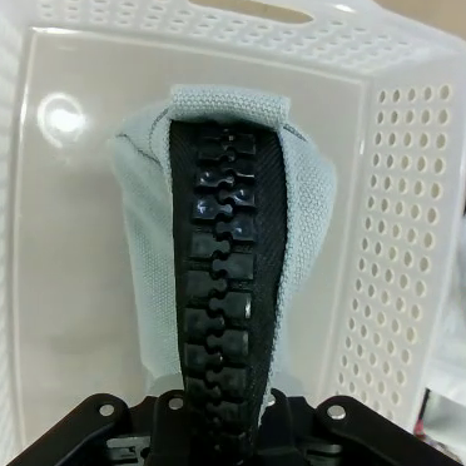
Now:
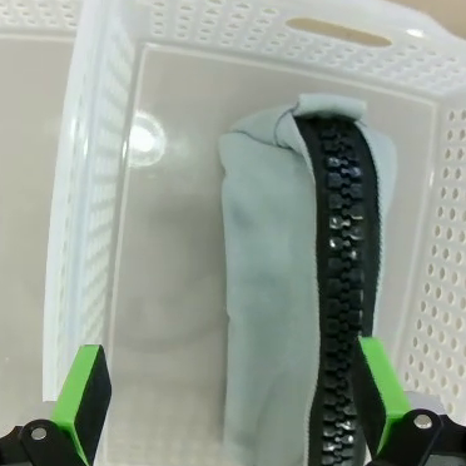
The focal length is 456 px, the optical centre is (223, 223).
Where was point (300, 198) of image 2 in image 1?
hidden
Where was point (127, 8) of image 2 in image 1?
out of view
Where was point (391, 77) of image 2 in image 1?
[313, 55]
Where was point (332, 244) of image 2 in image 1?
moved
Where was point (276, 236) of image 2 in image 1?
hidden
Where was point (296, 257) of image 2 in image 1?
hidden
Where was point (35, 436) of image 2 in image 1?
on the gripper
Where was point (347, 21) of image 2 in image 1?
out of view
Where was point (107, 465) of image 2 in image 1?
out of view
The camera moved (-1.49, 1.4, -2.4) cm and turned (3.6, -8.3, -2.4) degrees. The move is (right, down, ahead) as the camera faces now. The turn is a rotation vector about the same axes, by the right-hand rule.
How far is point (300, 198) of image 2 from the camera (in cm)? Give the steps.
Match in image 1: hidden, so can't triangulate
Depth by eye ≈ 19.6 cm
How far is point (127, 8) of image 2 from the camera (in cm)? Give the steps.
Match in image 1: out of view, so can't triangulate
Depth by eye ≈ 18.3 cm
